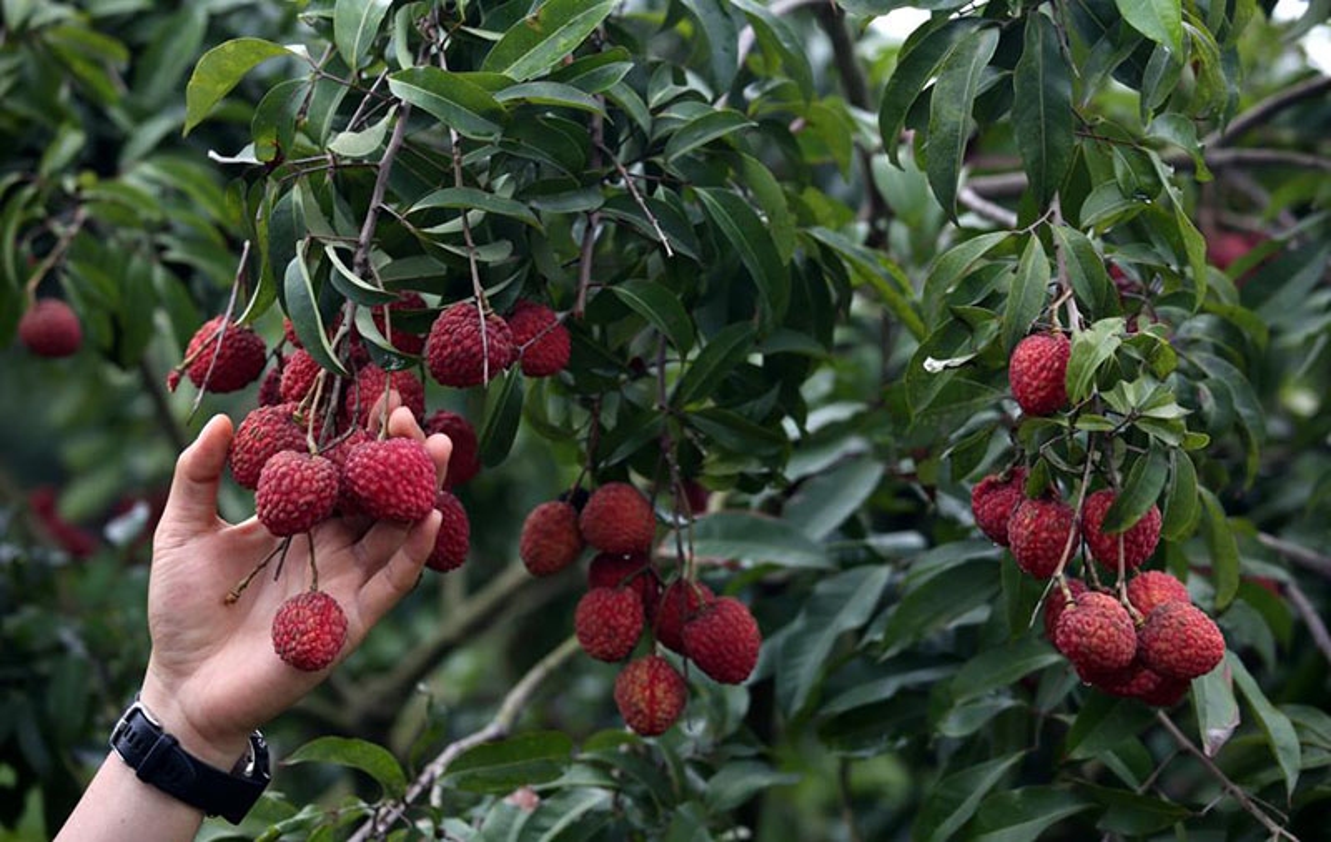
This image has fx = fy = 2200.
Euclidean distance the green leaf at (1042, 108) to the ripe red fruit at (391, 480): 296 millimetres
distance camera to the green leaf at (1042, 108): 867 millimetres
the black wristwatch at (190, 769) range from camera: 899 millimetres
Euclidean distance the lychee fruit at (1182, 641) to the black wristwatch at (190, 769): 400 millimetres
